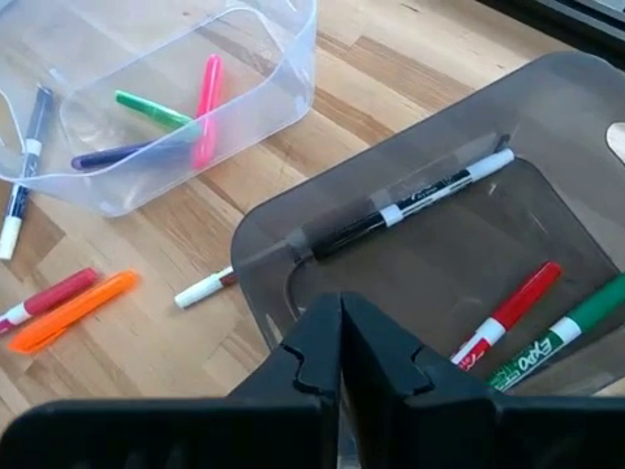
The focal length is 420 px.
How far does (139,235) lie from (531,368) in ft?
0.819

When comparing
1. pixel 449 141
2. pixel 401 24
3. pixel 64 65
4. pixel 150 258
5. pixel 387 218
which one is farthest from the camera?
pixel 64 65

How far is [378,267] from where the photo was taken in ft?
0.839

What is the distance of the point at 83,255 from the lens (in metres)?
0.281

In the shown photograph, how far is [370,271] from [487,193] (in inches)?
3.44

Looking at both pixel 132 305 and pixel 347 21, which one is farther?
pixel 347 21

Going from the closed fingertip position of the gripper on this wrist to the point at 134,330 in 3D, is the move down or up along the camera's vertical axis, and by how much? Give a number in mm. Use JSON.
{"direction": "down", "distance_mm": 42}

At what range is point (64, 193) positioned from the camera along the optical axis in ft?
0.787

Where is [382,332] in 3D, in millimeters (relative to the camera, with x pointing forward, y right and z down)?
(79, 13, 18)

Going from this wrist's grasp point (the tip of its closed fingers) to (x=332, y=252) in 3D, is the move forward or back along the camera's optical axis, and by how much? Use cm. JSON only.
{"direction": "forward", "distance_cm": 14.9}

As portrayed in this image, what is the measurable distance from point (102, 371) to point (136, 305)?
0.044 meters

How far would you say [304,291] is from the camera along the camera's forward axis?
10.08 inches

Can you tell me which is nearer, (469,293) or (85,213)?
(469,293)

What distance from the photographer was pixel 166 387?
0.819 feet

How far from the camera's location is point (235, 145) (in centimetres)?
28.9

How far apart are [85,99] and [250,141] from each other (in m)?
0.143

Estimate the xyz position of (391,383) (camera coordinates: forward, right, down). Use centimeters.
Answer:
(6.3, 1.2, 2.2)

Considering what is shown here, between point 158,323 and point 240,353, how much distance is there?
0.186ft

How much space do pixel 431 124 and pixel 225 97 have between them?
166 mm

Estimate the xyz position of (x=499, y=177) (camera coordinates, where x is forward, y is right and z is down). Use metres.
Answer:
(0.265, 0.116, -0.035)

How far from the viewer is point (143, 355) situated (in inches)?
10.11

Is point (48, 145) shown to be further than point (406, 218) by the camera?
Yes

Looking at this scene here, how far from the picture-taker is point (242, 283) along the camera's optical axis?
181mm

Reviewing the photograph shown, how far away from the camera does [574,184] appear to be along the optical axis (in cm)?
25.3

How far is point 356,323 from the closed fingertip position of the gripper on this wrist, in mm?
25

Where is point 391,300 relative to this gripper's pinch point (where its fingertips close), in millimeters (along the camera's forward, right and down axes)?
(140, 39, 20)

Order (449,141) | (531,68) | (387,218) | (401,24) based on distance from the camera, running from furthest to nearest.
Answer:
(401,24), (387,218), (449,141), (531,68)
